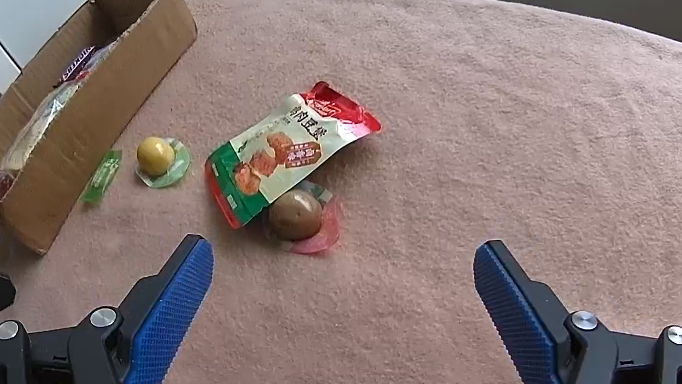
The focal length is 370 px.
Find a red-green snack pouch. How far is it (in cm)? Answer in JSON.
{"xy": [276, 153], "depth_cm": 19.8}
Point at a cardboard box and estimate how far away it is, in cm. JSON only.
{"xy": [155, 27], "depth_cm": 27.4}
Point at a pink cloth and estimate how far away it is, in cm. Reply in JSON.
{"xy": [649, 175], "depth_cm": 15.8}
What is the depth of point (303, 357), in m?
0.147
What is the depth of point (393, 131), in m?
0.215
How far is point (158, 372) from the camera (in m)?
0.066
